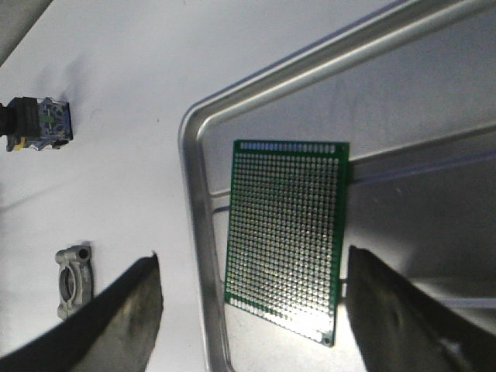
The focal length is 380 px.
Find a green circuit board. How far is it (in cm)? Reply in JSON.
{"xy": [288, 185], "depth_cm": 16.2}
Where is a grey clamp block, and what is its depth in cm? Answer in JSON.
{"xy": [74, 270], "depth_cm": 28.0}
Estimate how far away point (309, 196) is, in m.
0.15
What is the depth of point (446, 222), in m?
0.12
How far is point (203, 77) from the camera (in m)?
0.20
